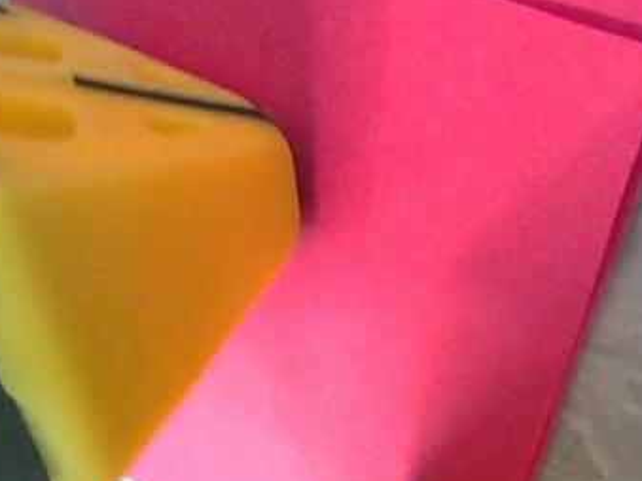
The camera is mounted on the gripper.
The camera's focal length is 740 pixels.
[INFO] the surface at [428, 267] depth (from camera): 3.1 inches.
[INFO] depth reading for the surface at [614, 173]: 2.5 inches.
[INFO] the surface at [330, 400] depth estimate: 3.7 inches.
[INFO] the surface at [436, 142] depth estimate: 2.9 inches.
